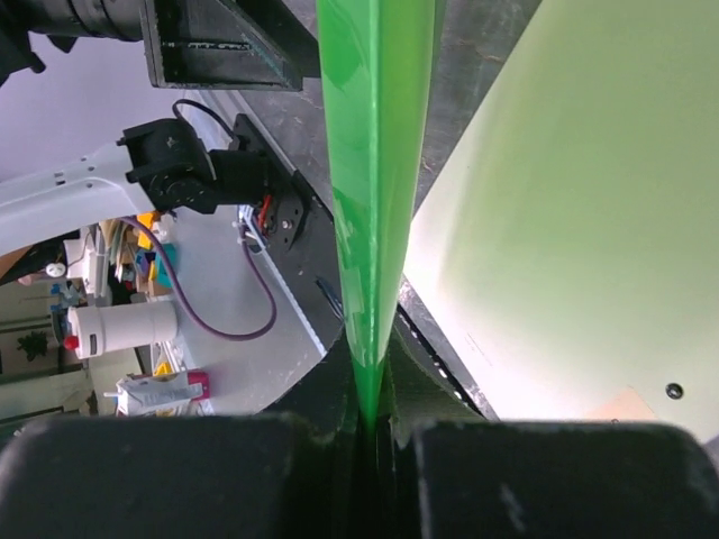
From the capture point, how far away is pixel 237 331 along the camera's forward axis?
69.5cm

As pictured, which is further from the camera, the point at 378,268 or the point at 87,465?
the point at 378,268

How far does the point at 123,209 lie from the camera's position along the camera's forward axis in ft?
1.595

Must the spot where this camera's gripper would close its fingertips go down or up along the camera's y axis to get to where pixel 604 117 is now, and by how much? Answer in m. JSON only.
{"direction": "up", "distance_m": 0.103}

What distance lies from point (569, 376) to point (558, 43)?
0.662ft

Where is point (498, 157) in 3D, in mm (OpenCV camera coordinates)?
(94, -76, 327)

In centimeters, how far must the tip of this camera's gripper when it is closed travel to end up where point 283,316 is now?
44.7

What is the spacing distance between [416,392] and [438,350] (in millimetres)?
308

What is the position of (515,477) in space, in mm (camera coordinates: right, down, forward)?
(10, 14, 31)

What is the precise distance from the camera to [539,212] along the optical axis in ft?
1.004

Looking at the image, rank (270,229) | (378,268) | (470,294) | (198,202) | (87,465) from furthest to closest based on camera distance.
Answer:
(270,229) > (198,202) > (470,294) > (378,268) > (87,465)

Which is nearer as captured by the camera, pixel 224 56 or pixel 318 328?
pixel 224 56

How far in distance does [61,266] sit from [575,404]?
56.17 inches

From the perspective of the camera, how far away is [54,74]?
0.680 m

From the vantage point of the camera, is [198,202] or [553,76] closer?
[553,76]

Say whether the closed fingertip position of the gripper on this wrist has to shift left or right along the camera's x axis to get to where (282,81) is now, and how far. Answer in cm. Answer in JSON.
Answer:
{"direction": "left", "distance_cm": 4.9}

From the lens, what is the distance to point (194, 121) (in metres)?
0.769

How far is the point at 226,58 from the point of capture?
287 millimetres

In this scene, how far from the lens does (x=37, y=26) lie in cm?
33.3

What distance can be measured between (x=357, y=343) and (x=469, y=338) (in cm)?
27.4

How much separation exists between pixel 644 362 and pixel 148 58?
32.5 centimetres

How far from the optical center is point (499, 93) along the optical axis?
322 mm

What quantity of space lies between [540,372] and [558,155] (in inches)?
5.37

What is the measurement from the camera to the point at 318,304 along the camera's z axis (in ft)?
1.697

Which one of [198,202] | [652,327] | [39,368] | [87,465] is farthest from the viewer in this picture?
[39,368]

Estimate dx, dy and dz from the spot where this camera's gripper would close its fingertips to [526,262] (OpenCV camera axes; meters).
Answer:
(0.106, -0.022, 0.164)

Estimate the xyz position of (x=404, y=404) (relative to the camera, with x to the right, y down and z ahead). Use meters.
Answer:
(0.008, 0.023, 0.081)
